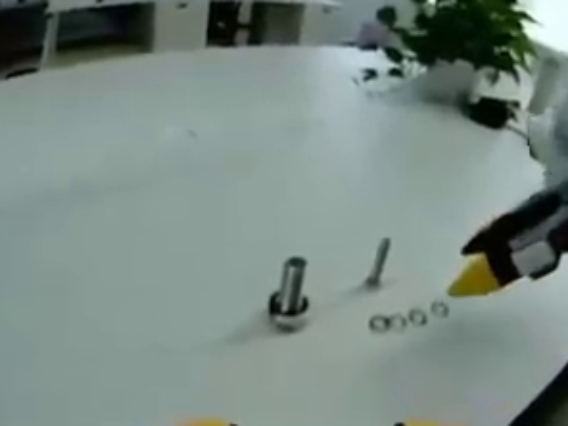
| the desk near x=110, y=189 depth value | 49.8 centimeters |
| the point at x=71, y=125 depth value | 65.2 centimeters |
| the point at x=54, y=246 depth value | 40.0 centimeters |
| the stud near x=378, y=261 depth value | 38.4 centimeters |
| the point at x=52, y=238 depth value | 40.9 centimeters |
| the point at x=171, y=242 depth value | 42.6 centimeters |
